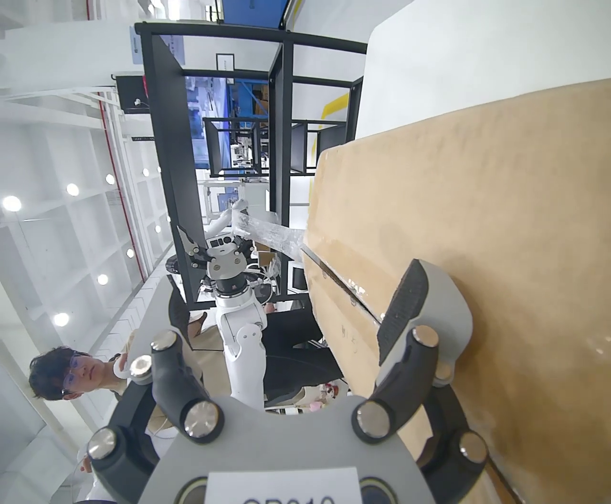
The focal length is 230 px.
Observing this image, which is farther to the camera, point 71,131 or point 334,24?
point 71,131

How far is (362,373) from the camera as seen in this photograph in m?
0.182

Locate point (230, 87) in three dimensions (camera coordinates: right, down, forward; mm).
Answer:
(-960, -2300, 3143)

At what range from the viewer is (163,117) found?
1.960ft

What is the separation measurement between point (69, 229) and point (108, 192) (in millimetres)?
1181

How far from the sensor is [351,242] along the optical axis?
0.182 metres

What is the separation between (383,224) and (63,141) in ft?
18.789

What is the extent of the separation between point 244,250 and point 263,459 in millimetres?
389

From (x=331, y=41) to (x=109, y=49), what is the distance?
3.734 meters

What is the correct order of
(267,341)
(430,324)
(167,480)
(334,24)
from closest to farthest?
1. (167,480)
2. (430,324)
3. (267,341)
4. (334,24)

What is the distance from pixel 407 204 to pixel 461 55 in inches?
11.30

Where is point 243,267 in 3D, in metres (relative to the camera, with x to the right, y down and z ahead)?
(-0.103, 0.030, 0.434)

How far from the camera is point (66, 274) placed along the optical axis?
3.692 m

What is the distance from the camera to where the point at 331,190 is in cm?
21.9

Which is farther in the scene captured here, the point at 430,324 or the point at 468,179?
the point at 468,179

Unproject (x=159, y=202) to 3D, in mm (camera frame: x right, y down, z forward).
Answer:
(-3357, -1180, 5534)

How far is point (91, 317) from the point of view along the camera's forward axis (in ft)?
13.191

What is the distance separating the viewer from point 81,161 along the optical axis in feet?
13.381

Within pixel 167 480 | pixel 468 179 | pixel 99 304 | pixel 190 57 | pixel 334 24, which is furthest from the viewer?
pixel 99 304

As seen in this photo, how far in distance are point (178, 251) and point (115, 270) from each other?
5.279 m

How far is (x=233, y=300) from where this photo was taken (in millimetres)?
439

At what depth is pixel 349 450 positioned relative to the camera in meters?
0.054

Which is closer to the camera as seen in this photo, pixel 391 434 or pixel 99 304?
pixel 391 434
